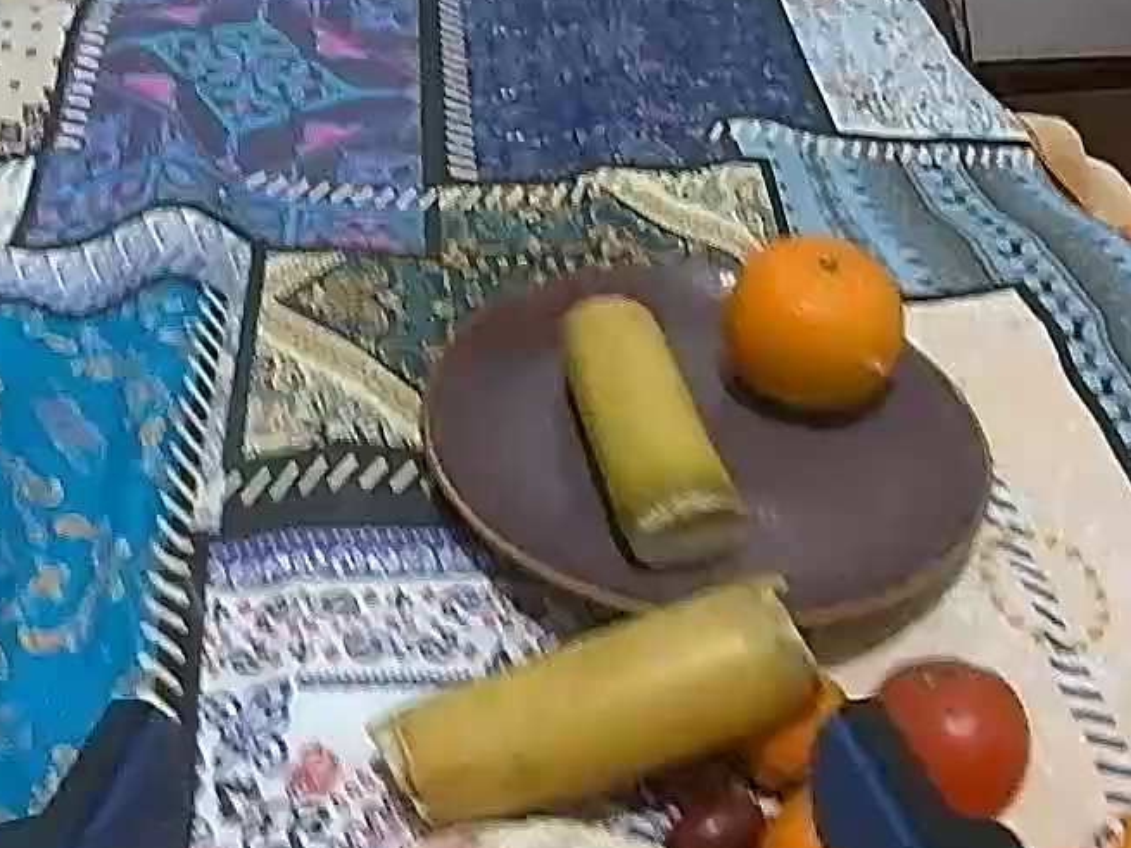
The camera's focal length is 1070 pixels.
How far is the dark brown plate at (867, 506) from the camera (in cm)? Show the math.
Physical span ≈ 19.2 cm
Edges: (424, 416), (988, 464)
Apparent span = √((988 − 424)² + (464 − 416)²) = 566 px
Depth = focal length × physical span ÷ apparent span = 1070 × 19.2 ÷ 566 = 36.3 cm
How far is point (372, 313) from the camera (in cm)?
41.4
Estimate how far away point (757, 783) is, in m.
0.266
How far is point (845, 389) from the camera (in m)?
0.359
